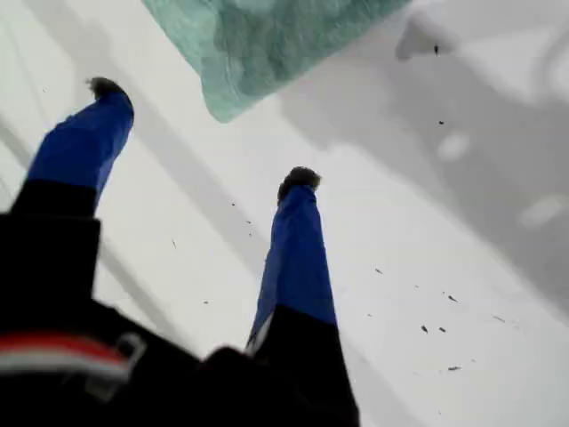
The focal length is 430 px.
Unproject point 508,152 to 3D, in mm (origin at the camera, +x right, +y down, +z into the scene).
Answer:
(77, -21, 150)

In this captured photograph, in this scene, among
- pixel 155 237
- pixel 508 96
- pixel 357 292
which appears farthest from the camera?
pixel 155 237

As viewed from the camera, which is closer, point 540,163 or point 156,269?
point 540,163

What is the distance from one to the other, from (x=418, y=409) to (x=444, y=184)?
147mm

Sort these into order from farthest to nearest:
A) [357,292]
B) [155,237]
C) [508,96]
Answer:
1. [155,237]
2. [357,292]
3. [508,96]

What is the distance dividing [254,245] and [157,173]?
7.7 centimetres

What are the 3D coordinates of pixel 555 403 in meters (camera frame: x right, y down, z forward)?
(0.124, 0.086, 0.199)

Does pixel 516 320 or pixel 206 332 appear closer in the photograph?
pixel 516 320

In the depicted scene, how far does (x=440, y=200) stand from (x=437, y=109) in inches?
1.45

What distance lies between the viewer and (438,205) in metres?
0.174

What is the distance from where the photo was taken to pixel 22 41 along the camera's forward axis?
0.899 ft

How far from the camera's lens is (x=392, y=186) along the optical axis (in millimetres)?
180

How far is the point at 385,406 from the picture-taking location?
0.864 ft

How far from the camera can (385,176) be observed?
0.179m

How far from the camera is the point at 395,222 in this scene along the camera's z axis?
0.188 meters

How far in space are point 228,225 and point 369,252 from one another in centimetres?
9.1

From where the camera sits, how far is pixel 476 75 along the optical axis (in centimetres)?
14.3

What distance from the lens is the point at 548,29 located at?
0.127 m

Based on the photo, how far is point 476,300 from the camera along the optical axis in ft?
0.618

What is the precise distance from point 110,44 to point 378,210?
168 mm

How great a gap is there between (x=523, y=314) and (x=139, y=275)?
0.274 m

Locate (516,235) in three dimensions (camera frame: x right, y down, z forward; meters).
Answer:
(0.087, 0.008, 0.164)

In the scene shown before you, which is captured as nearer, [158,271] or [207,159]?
[207,159]
